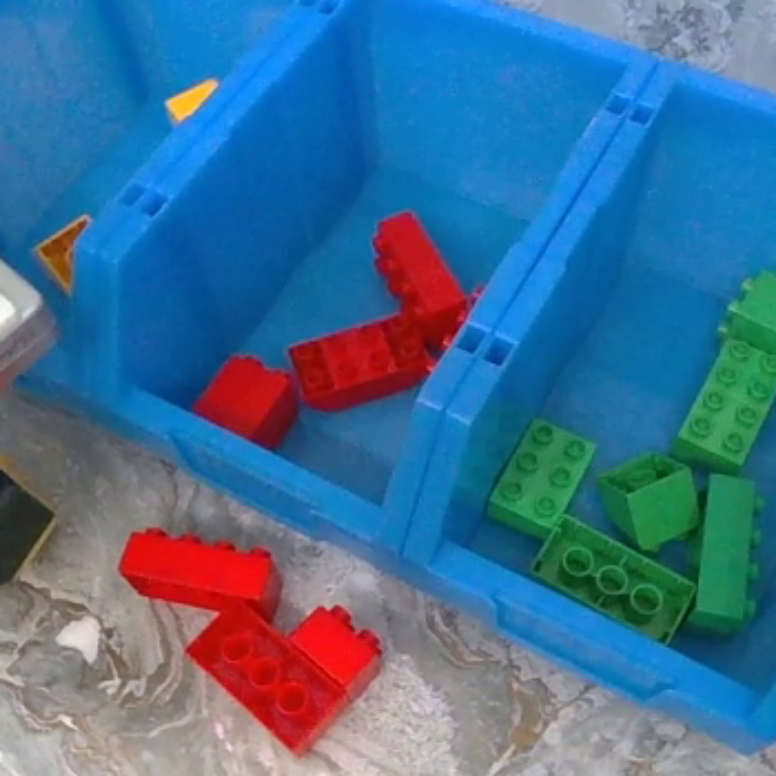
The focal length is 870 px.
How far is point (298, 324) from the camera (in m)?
0.450
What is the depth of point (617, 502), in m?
0.377
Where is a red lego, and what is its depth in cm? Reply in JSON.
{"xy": [251, 400], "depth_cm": 39.3}
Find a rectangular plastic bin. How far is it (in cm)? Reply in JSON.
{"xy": [728, 182], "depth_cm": 38.8}
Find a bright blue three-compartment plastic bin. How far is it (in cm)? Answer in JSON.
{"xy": [595, 182], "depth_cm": 33.9}
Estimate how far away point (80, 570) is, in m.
0.399
